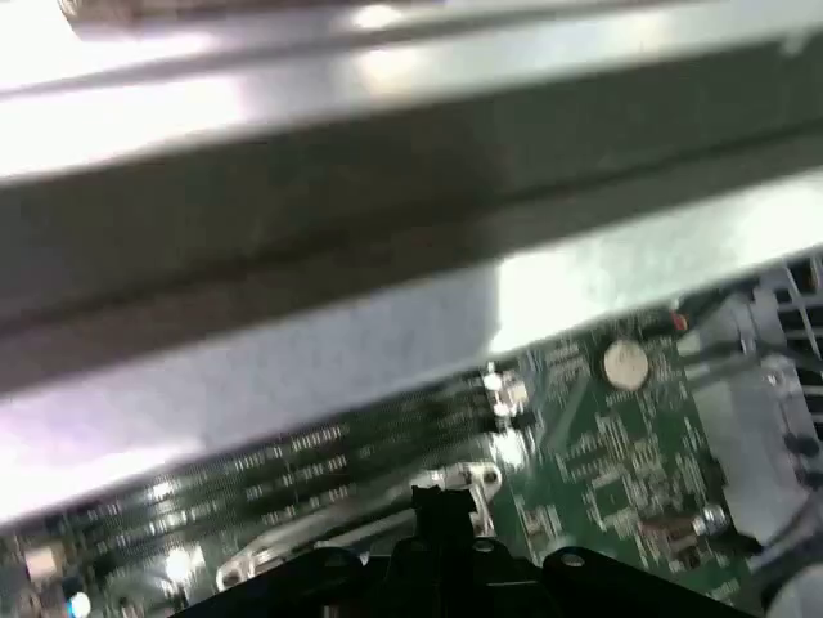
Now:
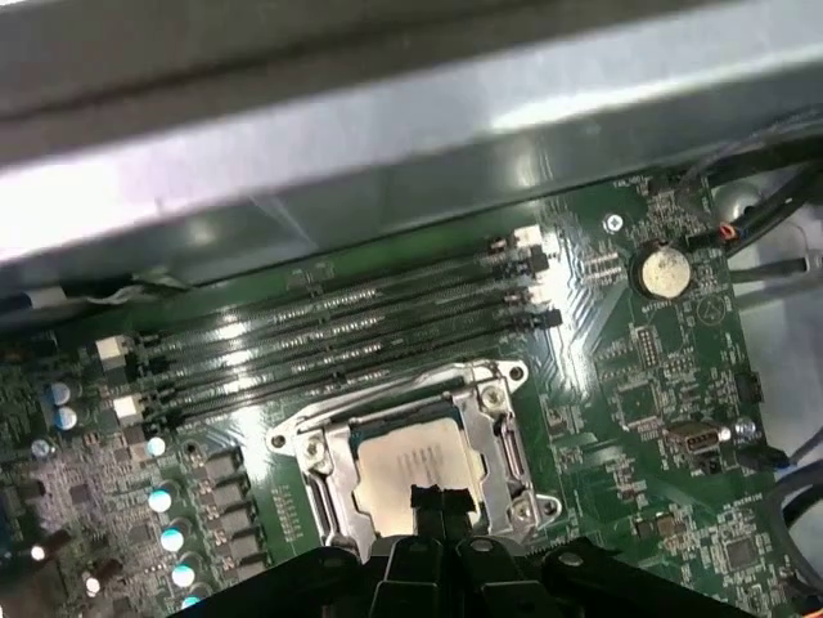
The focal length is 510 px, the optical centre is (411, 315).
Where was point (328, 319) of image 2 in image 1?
[289, 437]
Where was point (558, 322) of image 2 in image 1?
[528, 421]
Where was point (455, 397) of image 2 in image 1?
hidden
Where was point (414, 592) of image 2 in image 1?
on the gripper
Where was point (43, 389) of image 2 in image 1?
out of view
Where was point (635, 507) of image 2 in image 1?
out of view
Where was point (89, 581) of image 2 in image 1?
out of view
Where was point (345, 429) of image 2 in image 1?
hidden
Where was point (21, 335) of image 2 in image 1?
out of view
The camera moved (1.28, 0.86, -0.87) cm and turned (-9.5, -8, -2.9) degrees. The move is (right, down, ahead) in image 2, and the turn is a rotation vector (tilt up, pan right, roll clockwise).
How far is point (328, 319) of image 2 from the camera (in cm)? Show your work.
Match in image 1: (289, 437)
Lens distortion: small
With the camera's turn undone = (289, 437) rotated by (9.5, 8, 2.9) degrees = (361, 344)
Parallax in x = 361 − 328 = 33 px
Pixels from centre = 361 − 411 = -50 px
Depth = (focal length × move right − pixels from centre × move ahead) ÷ parallax = (510 × 1.28 − (-50) × (-0.87)) ÷ 33 = (652.8 − 43.5) ÷ 33 = 609.3 ÷ 33 = 18.5 cm
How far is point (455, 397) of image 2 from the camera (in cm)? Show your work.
Match in image 1: hidden, so can't triangulate
Depth ≈ 19.3 cm
